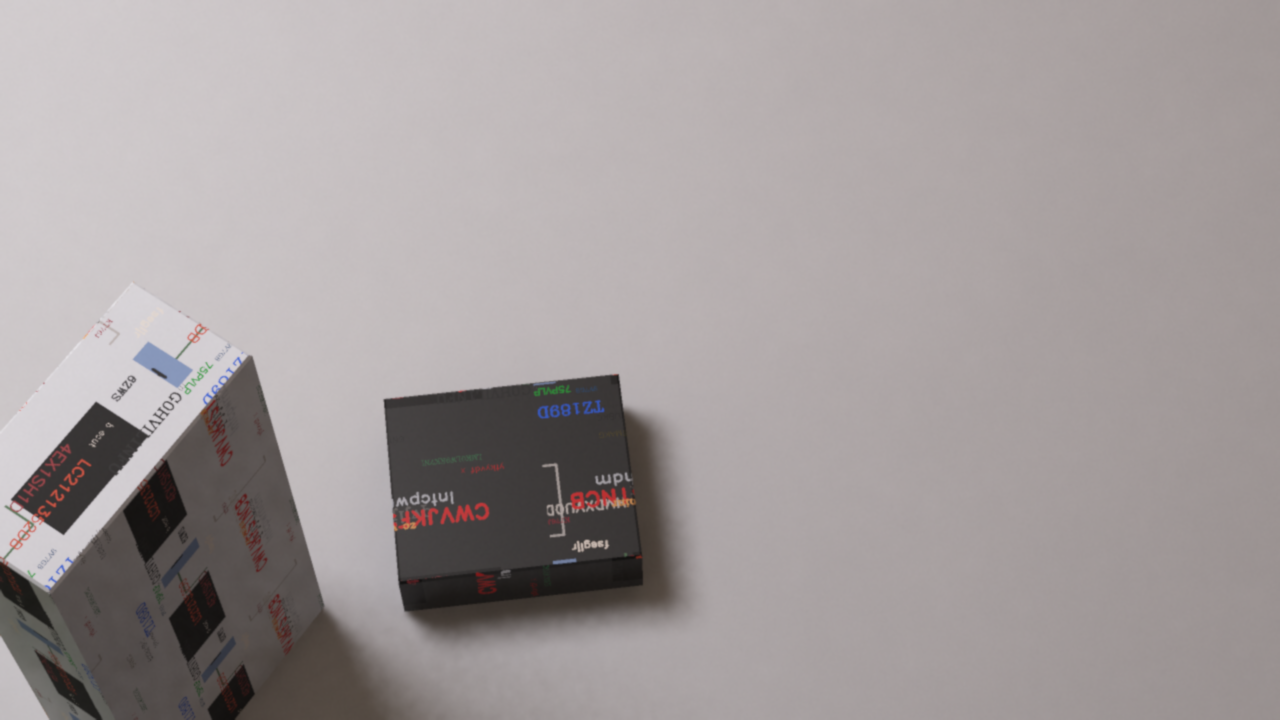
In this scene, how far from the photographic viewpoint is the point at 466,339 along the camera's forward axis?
35.29 inches

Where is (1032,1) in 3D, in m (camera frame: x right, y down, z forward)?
(0.142, -0.130, 0.960)

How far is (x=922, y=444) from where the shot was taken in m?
0.877

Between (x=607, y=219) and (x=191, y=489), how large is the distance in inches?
9.80

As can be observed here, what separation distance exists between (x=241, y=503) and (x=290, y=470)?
0.128 metres

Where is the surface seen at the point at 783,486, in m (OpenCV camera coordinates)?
(0.047, 0.041, 0.870)

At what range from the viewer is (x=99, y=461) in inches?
26.96

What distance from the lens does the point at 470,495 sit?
2.766ft

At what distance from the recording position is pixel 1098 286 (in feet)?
2.967

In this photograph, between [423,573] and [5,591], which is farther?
[423,573]

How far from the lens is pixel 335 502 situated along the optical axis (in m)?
0.868

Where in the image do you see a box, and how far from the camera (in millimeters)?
(512, 493), 843 millimeters

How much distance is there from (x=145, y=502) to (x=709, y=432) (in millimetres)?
243

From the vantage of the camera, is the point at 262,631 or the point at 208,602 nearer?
the point at 208,602

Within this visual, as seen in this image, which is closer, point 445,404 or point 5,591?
point 5,591

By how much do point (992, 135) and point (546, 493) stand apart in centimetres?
21.5

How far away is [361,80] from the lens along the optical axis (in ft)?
3.103

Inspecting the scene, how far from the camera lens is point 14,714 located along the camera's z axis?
2.738 feet
